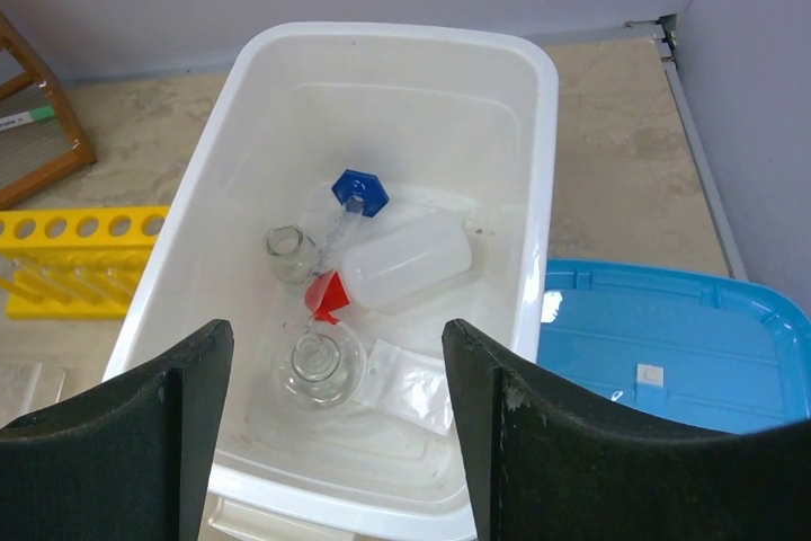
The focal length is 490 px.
width check, the white squeeze bottle vs 1.1 in: is it wider
Yes
Tell me the distance from the viewpoint to the white bin.
Looks like 15.9 in.
So how far away from us is the white squeeze bottle in this picture?
About 16.6 in from the camera.
How far does the white squeeze bottle extend at its longest?
It measures roughly 5.8 in.
